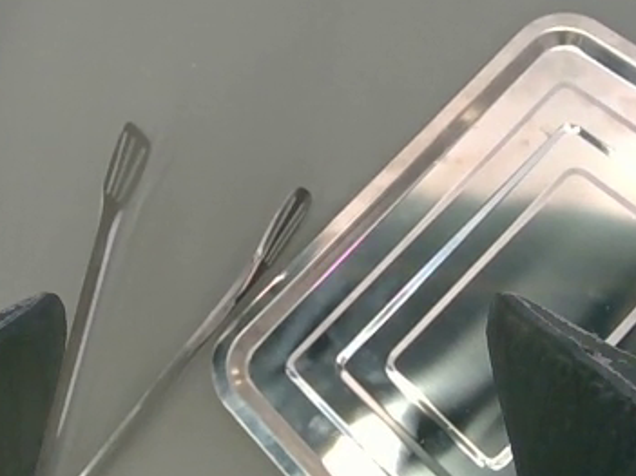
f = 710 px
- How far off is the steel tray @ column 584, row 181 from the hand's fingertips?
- 0.351 m
